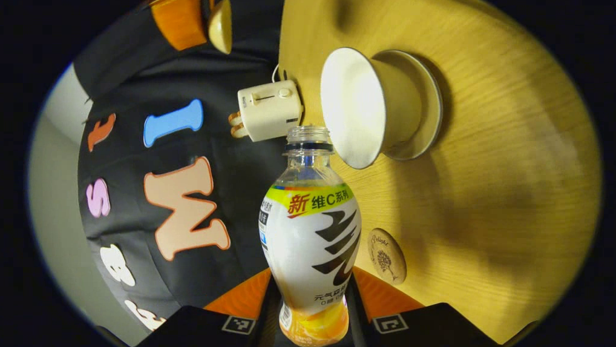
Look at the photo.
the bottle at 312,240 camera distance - 82 mm.
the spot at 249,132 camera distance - 493 mm.
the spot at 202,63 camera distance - 591 mm.
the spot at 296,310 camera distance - 95 mm.
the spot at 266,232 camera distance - 91 mm.
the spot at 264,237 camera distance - 92 mm.
